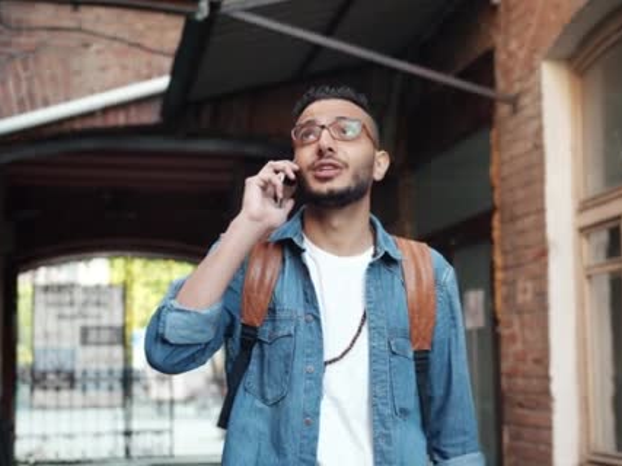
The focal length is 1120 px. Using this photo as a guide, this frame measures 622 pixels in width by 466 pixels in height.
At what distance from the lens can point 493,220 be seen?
23.7ft

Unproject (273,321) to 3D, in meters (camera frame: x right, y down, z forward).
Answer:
(-0.09, 0.20, 2.56)

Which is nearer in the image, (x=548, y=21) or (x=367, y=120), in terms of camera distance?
(x=367, y=120)

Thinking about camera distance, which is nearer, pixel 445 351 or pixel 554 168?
pixel 445 351

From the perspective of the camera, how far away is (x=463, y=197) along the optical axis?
801cm

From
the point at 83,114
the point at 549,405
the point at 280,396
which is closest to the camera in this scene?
the point at 280,396

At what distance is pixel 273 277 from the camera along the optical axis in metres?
2.59

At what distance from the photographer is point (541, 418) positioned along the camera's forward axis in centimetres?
643

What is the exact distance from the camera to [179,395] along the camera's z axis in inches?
1751

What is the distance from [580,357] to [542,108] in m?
1.45

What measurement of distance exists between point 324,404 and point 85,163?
1150 cm

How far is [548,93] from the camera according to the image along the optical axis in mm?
6453

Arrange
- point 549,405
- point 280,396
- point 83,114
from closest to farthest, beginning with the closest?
point 280,396 → point 549,405 → point 83,114

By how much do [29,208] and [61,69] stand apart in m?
8.20

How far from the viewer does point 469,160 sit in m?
7.87

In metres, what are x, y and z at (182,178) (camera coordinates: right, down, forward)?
(-1.66, -0.71, 14.66)

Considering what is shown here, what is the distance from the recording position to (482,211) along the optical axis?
24.8 ft

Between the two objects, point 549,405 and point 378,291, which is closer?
point 378,291

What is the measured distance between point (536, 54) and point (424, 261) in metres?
4.13

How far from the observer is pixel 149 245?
18071 mm

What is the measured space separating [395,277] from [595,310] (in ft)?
12.8

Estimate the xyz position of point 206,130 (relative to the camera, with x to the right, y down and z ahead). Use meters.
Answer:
(-0.85, -0.84, 9.18)

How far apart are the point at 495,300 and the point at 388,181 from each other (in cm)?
277
